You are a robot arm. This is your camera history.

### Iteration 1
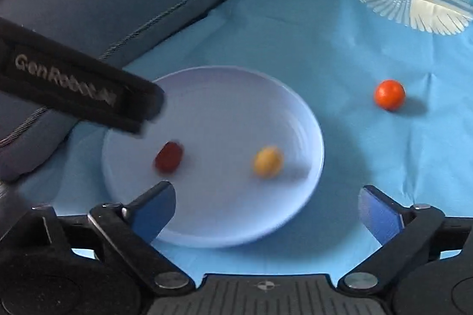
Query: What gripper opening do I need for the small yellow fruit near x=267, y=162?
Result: 27 mm

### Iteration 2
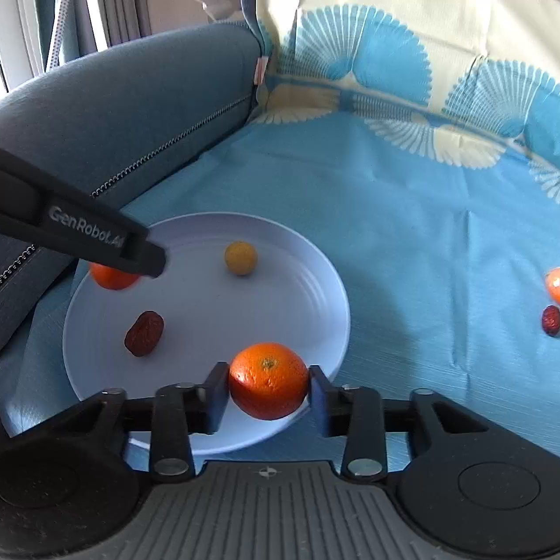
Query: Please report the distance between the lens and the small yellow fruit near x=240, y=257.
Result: 251 mm
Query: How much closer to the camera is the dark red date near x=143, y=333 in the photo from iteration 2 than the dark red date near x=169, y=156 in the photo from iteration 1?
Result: 63 mm
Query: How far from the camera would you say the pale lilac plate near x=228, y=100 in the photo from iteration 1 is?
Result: 334 mm
